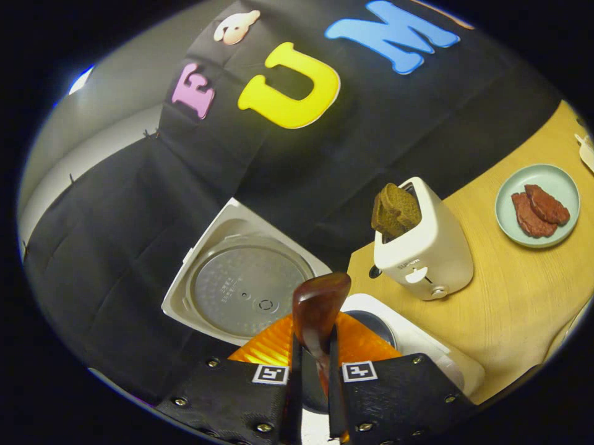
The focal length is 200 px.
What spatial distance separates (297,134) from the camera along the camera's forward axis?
544 millimetres

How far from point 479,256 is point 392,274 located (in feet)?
0.640

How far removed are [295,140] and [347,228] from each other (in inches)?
14.83

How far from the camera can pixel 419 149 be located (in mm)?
417

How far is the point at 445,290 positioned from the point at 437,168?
372mm

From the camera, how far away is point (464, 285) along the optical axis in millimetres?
233

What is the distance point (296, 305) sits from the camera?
8.6cm

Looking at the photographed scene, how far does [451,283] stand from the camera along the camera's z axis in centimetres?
23.6

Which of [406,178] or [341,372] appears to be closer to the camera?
[341,372]

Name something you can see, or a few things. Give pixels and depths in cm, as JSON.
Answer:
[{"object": "spoon", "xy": [318, 309], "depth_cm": 8.5}, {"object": "toaster", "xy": [425, 247], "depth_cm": 22.2}]

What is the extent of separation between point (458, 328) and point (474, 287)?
8.8 centimetres

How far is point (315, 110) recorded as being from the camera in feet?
1.545

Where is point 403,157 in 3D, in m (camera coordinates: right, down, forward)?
(0.282, -0.201, 0.454)

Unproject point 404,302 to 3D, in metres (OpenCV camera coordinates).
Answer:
(0.231, 0.200, 0.358)

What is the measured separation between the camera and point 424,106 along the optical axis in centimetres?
33.4

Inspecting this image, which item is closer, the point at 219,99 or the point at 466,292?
the point at 466,292

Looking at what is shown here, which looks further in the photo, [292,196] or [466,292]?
[292,196]

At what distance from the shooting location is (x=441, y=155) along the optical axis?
15.53 inches
